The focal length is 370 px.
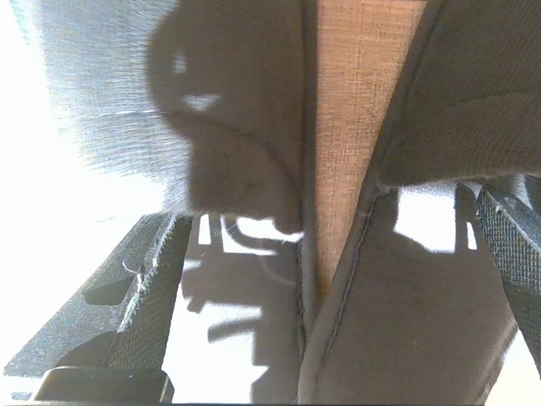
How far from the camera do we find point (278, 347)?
0.149m

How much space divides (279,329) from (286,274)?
2.4 centimetres

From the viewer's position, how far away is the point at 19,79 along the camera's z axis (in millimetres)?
146

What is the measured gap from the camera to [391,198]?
0.135 m

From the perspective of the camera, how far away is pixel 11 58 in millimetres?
145

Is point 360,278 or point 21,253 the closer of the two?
point 360,278

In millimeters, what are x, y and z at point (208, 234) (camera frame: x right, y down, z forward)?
(-22, 11, 138)

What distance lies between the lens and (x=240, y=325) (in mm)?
147

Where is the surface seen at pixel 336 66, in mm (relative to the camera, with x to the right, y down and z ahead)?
(24, -50, 136)

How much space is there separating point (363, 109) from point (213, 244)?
7.5 centimetres

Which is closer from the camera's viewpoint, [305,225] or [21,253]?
[305,225]

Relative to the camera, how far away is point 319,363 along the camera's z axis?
5.82 inches

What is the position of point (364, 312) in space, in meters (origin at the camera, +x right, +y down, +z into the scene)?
(0.037, 0.043, 0.143)

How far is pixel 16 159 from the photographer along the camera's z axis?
0.156 m

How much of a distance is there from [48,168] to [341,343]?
0.134m

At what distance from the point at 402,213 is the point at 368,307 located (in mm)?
39

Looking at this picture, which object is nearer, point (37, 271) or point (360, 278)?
point (360, 278)

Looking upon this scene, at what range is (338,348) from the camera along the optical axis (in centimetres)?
14.6

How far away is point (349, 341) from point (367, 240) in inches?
1.64

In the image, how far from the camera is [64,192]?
15.6 centimetres
